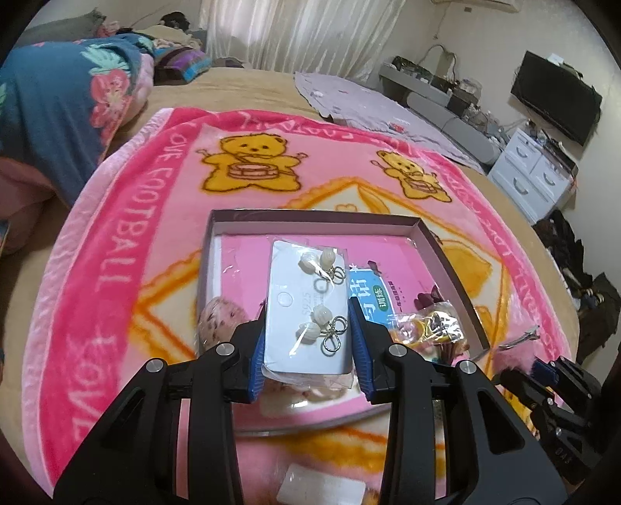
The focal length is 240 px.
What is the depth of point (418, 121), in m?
1.057
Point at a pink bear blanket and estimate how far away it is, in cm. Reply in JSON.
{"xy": [128, 241], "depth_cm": 23.6}
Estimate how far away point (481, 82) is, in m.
1.387
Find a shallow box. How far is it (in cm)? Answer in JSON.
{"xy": [314, 218], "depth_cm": 30.0}
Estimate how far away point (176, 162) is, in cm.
35.5
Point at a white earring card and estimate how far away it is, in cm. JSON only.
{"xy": [306, 307], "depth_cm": 10.4}
